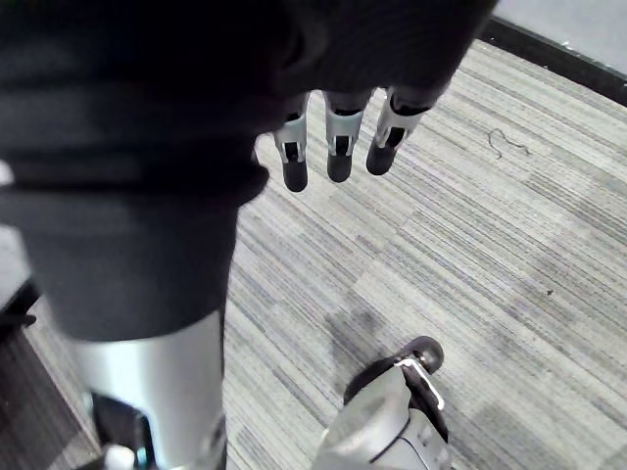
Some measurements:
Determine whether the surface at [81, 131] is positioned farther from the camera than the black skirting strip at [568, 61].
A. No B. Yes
A. No
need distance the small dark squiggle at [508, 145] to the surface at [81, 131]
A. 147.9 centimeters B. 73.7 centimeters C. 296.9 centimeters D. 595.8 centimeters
B. 73.7 centimeters
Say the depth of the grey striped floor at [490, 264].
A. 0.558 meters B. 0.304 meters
A. 0.558 meters
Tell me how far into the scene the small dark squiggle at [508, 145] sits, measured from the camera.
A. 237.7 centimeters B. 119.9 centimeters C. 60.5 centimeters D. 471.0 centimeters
C. 60.5 centimeters
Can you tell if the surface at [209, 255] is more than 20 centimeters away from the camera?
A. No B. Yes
A. No
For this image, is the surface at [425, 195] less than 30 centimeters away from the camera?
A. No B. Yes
A. No
